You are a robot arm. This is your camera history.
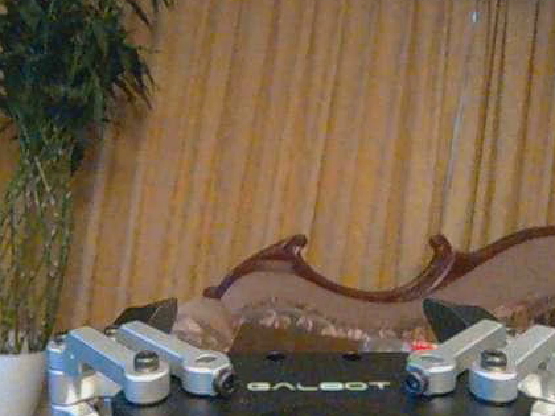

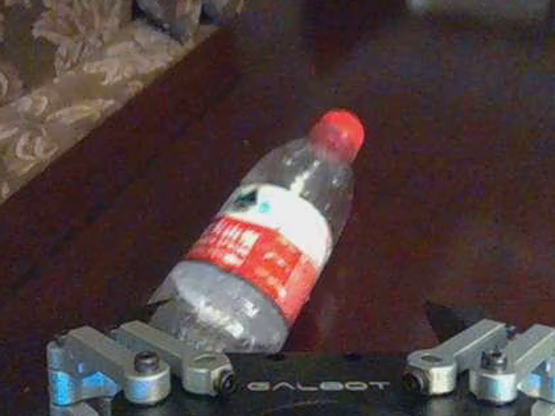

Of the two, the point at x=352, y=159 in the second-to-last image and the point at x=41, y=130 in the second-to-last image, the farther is the point at x=352, y=159 in the second-to-last image.
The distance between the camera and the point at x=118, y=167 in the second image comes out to 0.39 meters.
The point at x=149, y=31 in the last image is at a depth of 1.40 meters.
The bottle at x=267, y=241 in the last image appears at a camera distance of 0.25 meters.
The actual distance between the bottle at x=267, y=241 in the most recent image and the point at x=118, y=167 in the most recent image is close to 0.19 meters.
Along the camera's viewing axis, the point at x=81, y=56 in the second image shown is 1.31 meters out.
